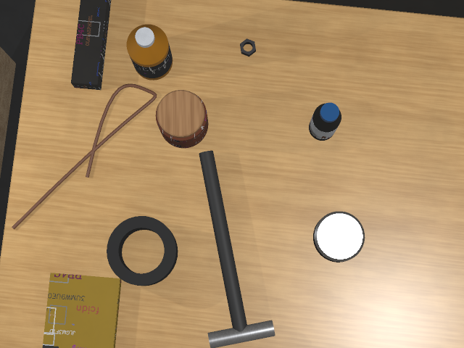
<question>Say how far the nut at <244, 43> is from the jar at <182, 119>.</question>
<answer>about 0.2m</answer>
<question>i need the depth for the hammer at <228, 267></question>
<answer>about 1.6m</answer>
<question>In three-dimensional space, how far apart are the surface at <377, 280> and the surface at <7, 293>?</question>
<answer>about 0.6m</answer>
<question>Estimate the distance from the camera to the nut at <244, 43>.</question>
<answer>about 1.7m</answer>
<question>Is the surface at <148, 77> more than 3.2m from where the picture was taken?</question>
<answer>no</answer>
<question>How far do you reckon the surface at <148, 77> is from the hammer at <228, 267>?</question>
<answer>about 0.4m</answer>
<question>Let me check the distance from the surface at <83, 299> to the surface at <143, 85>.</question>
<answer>about 0.4m</answer>
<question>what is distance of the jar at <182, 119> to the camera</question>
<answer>about 1.6m</answer>
